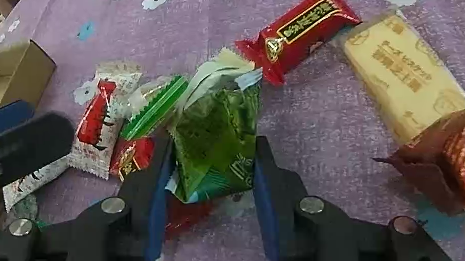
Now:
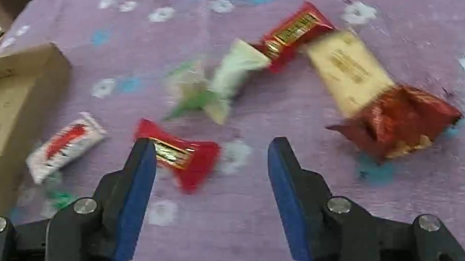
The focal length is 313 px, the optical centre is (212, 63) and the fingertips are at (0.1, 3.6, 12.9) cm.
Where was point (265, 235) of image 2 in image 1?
out of view
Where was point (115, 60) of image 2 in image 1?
[101, 56]
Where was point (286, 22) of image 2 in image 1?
[295, 11]
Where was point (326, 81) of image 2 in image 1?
[372, 87]
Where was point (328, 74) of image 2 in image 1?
[373, 77]
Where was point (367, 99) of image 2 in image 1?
[431, 117]
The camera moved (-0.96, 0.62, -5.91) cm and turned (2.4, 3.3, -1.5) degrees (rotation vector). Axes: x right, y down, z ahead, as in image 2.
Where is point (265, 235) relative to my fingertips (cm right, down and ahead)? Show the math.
Same point in image 1: out of view, so can't triangulate
Estimated depth ≈ 14.7 cm
Right of the camera ≈ 2.8 cm
Down from the camera ≈ 9.2 cm
From the fingertips = (right, down, depth) - fingertips = (2.8, 9.2, 14.7) - (0.1, 3.6, 12.9) = (2.7, 5.6, 1.8) cm
Between the fingers? no
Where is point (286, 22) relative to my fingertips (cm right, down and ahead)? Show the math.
Same point in image 1: (295, 11)
Lens distortion: small
With the camera's turn undone = (295, 11) rotated by (-2.4, -3.3, 1.5) degrees = (277, 27)
Disparity in x = 277 - 286 = -9 px, too small to triangulate
Estimated depth ≈ 22.2 cm
Right of the camera ≈ 5.4 cm
Down from the camera ≈ -3.0 cm
From the fingertips = (right, down, depth) - fingertips = (5.4, -3.0, 22.2) - (0.1, 3.6, 12.9) = (5.3, -6.6, 9.3) cm
Between the fingers? no
